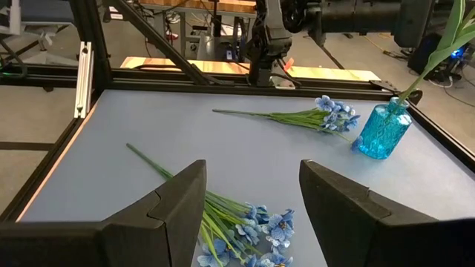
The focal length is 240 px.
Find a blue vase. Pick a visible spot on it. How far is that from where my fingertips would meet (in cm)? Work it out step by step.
Where the fingertips would meet: at (260, 172), depth ≈ 10.9 cm
Blue vase: at (388, 123), depth ≈ 40.9 cm
Ahead = object depth - fingertip depth = 40.9 - 10.9 = 30.0 cm
Right of the fingertips ≈ 24.8 cm
Down from the fingertips ≈ -3.1 cm
Total distance = √(ahead² + right² + down²) = √(30.0² + 24.8² + (-3.1)²) = 39.0 cm
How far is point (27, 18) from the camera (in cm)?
171.1
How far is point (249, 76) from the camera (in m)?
0.592
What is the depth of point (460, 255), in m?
0.041
